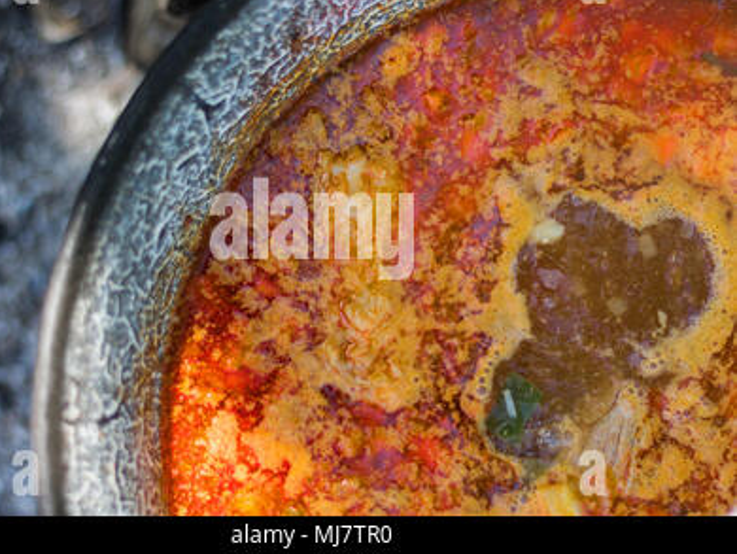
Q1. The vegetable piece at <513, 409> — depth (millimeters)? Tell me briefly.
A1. From where the picture was taken, the vegetable piece at <513, 409> is about 440mm away.

